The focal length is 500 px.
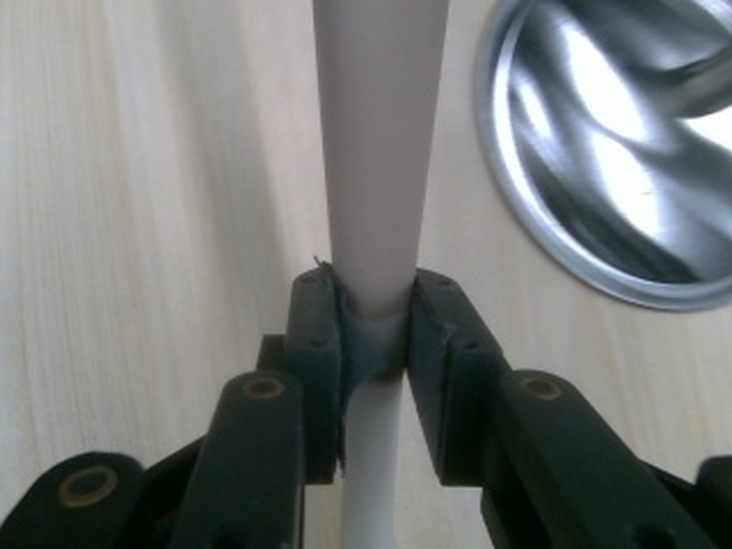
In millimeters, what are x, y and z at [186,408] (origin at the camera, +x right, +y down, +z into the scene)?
(-56, 42, 150)

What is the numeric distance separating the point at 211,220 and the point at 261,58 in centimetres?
5.7

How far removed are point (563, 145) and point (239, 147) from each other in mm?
113

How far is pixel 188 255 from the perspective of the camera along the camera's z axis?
15.3cm

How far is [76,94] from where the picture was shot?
0.148 meters

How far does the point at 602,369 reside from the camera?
186 mm

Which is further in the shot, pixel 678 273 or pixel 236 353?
pixel 678 273

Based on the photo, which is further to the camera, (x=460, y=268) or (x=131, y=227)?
(x=460, y=268)

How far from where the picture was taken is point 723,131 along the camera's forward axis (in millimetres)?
195

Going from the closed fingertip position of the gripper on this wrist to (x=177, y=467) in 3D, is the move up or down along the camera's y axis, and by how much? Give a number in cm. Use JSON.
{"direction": "down", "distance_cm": 1.9}

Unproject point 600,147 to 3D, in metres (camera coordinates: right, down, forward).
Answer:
(0.083, -0.045, 0.184)

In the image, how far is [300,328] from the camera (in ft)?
0.264

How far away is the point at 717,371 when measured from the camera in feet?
0.648

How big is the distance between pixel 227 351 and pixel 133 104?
8.4 centimetres

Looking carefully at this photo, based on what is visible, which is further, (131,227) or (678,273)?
(678,273)

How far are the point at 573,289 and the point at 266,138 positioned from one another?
0.393 feet

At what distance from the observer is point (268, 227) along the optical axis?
0.524 ft

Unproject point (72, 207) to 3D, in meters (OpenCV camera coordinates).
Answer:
(-0.091, -0.021, 0.146)

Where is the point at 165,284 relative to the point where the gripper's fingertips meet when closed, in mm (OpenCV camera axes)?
(-62, -3, 38)

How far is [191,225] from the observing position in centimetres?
15.4

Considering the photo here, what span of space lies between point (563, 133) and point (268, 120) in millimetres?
103

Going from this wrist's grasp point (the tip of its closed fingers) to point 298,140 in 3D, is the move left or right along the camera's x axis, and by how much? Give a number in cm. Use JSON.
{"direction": "left", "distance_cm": 2.2}

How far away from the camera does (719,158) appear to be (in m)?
0.194

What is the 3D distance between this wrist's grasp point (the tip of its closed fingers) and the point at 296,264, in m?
0.054
